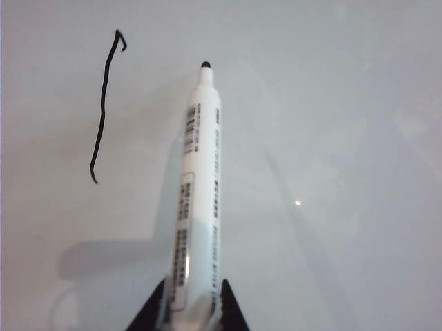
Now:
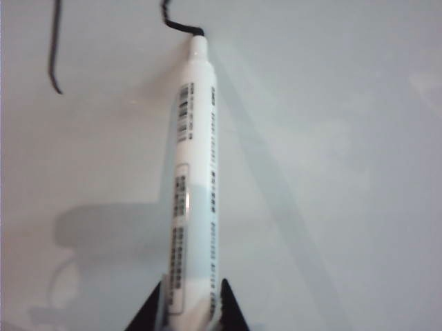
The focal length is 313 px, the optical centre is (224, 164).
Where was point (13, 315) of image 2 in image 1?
out of view
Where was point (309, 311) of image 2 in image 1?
out of view
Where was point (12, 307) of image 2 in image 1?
out of view
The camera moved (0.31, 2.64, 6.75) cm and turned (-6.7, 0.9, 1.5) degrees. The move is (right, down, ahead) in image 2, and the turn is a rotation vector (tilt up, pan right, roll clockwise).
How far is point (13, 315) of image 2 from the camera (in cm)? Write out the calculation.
Match in image 1: out of view, so can't triangulate
Estimated depth: about 29.5 cm
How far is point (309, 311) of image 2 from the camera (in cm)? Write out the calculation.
Match in image 1: out of view, so can't triangulate
Estimated depth: about 21.2 cm
